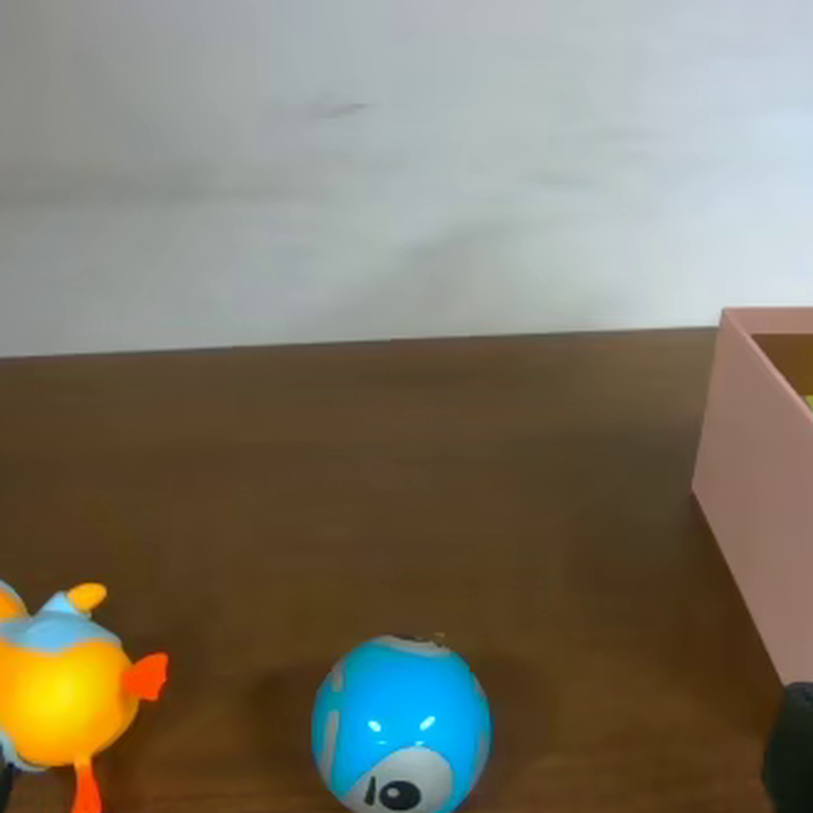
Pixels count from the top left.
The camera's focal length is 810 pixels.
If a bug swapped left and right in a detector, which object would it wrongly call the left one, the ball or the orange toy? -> The ball.
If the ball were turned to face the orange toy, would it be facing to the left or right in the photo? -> Left.
